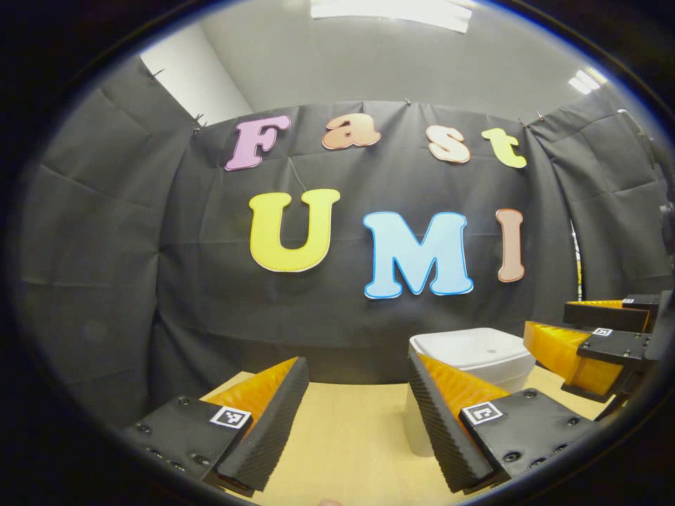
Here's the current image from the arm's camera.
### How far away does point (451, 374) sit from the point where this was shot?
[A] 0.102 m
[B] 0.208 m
[A] 0.102 m

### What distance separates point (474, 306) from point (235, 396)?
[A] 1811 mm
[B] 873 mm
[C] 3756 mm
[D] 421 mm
[B] 873 mm

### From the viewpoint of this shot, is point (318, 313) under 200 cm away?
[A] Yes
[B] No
[A] Yes

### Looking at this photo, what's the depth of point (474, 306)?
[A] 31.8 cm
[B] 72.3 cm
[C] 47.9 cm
[B] 72.3 cm

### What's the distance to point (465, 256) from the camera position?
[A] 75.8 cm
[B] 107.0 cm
[A] 75.8 cm

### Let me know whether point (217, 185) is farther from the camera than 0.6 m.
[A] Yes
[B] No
[A] Yes

